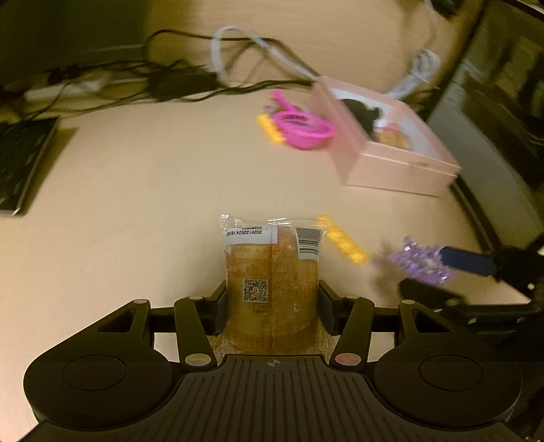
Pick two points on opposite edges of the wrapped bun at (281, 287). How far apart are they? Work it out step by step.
Actual size ~ 4.8 cm
Edges: (227, 286), (317, 288)
Size in pixels = sqrt((317 - 227)**2 + (288 - 286)**2) = 90 px
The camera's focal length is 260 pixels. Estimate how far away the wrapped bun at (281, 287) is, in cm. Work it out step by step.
Depth = focal length * actual size / size in pixels = 260 * 4.8 / 90 = 13.9 cm
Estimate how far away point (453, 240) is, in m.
0.30
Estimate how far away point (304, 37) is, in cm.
35.3
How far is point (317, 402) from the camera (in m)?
0.05
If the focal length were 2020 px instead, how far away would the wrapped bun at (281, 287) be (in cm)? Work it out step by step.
Depth = focal length * actual size / size in pixels = 2020 * 4.8 / 90 = 107.7 cm
